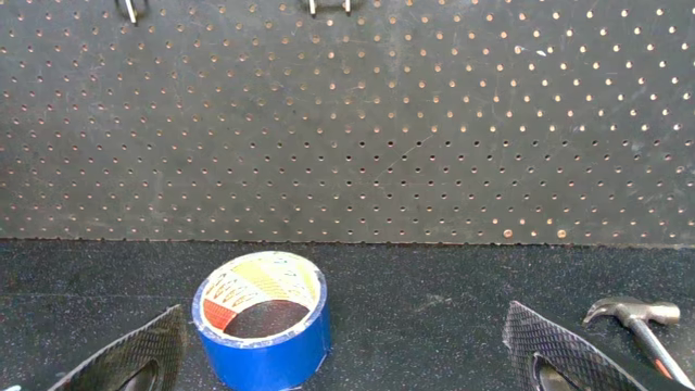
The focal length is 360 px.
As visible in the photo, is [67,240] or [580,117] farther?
[67,240]

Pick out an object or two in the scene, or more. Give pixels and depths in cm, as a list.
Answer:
- tape roll (262,319): 28.8 cm
- hammer (641,318): 25.8 cm

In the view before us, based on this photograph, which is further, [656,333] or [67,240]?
[67,240]

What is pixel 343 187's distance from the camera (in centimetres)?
34.7

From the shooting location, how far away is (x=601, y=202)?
1.090 ft

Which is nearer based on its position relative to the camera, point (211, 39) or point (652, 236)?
point (211, 39)

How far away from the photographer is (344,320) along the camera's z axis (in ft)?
0.930

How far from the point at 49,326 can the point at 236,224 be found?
172 millimetres

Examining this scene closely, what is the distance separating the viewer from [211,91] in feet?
1.061

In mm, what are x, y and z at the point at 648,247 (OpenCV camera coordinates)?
(295, 47, 343)

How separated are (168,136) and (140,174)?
0.180 ft

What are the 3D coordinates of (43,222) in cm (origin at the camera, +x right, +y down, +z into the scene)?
(-33.4, 2.6, 39.1)

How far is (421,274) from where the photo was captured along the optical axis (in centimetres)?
32.5

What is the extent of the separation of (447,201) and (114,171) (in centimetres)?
33.6

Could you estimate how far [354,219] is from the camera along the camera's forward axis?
1.176 ft

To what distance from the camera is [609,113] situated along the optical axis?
30.5 cm

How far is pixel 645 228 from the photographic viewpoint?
1.107 ft
